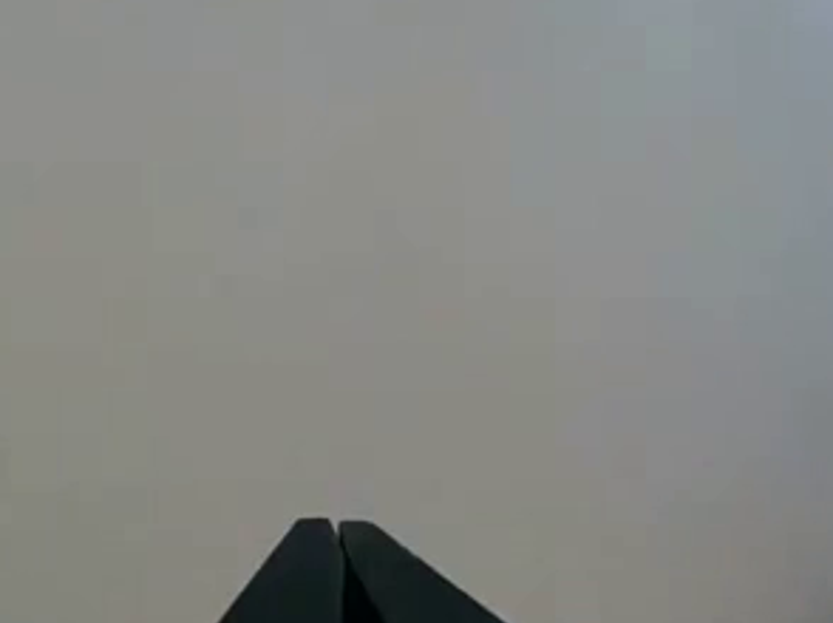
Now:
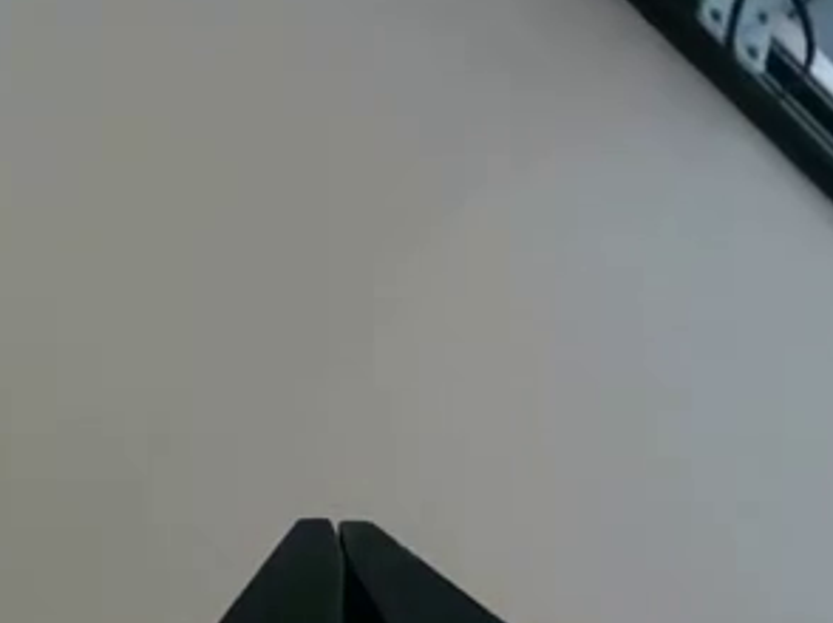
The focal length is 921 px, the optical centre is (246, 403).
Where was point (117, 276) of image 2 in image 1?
[124, 129]
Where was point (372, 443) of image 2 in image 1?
[435, 236]
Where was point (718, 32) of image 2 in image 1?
out of view
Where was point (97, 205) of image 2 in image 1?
[83, 61]
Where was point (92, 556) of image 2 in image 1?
[177, 415]
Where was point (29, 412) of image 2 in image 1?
[73, 287]
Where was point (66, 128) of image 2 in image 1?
out of view
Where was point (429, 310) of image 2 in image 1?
[460, 86]
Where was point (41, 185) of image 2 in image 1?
[19, 55]
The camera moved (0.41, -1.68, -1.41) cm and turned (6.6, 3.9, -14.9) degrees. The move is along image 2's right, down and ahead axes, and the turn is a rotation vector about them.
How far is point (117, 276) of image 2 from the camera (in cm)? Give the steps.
Same point in image 1: (124, 129)
Lens distortion: small
Corrected for the turn = (124, 129) rotated by (-6.6, -3.9, 14.9) degrees = (125, 209)
Disparity in y = 209 - 276 = -67 px
Pixels from centre = 209 - 403 = -194 px
Depth = (focal length × move down - pixels from centre × move ahead) / disparity = (921 × (-1.68) - (-194) × (-1.41)) / (-67) = (-1547.28 - 273.54) / (-67) = -1820.82 / (-67) = 27.2 cm
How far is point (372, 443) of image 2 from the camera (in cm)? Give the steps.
Same point in image 1: (435, 236)
Lens distortion: small
Corrected for the turn = (435, 236) rotated by (-6.6, -3.9, 14.9) degrees = (391, 389)
Disparity in y = 389 - 443 = -54 px
Pixels from centre = 389 - 403 = -14 px
Depth = (focal length × move down - pixels from centre × move ahead) / disparity = (921 × (-1.68) - (-14) × (-1.41)) / (-54) = (-1547.28 - 19.74) / (-54) = -1567.02 / (-54) = 29.0 cm
